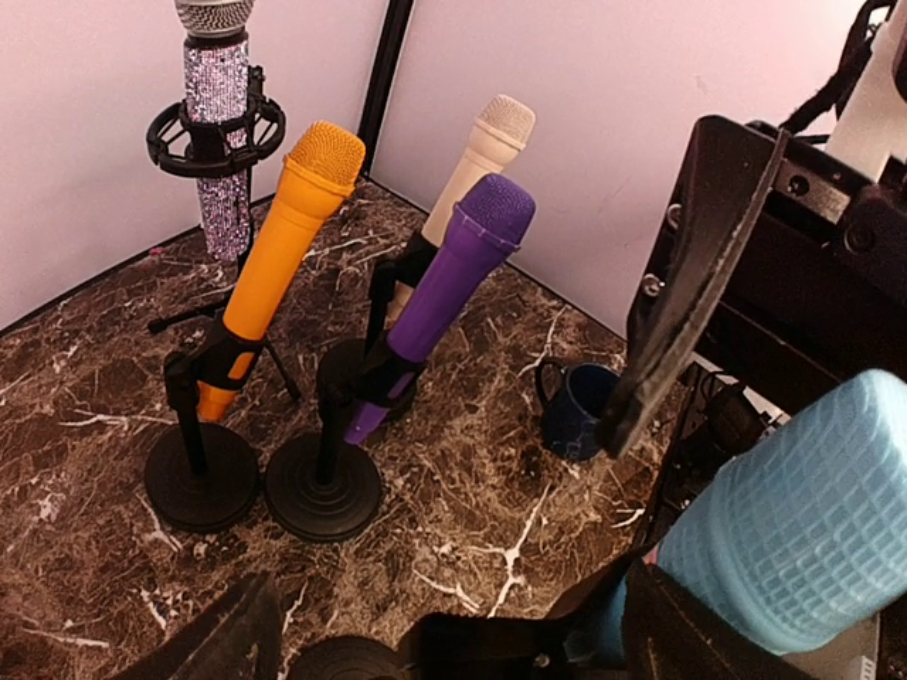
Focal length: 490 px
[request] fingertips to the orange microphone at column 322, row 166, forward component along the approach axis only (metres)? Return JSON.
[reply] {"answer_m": 0.221}
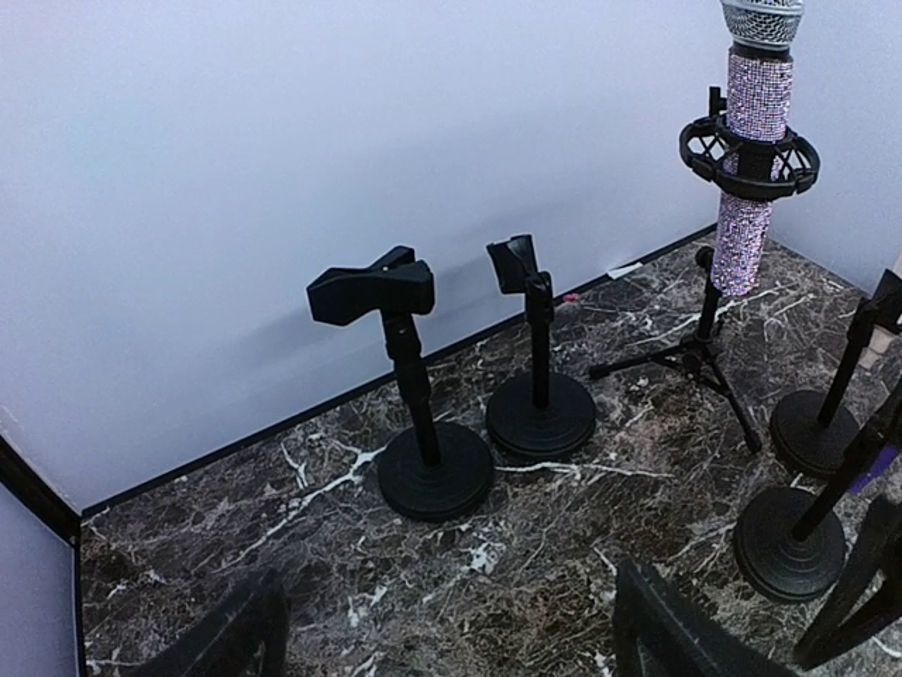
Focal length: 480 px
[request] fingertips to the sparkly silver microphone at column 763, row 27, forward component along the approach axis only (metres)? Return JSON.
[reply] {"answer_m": 0.171}
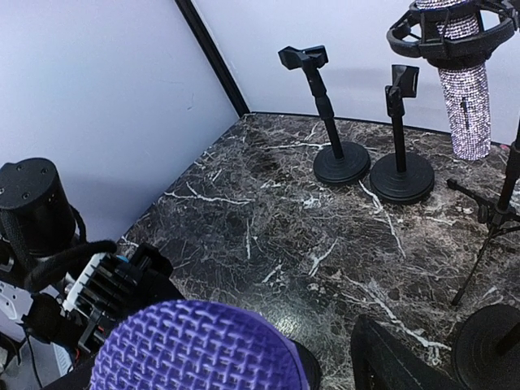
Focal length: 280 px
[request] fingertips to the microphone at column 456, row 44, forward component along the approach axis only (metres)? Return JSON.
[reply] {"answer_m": 0.072}
